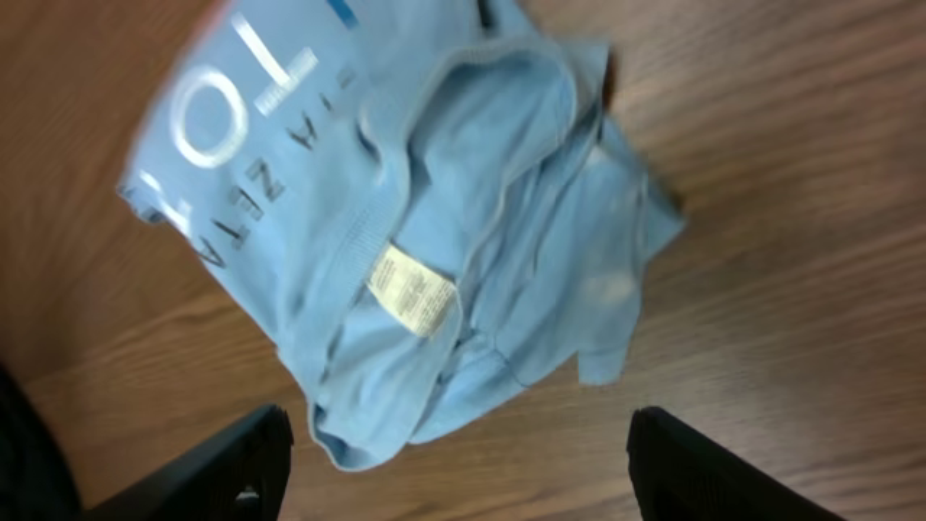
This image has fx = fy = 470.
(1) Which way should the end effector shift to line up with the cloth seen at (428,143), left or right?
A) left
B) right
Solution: A)
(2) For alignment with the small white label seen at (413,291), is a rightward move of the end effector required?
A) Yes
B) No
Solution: B)
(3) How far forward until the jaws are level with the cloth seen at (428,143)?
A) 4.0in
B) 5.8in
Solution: A)
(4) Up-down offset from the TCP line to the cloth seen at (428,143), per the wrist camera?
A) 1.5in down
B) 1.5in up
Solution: B)
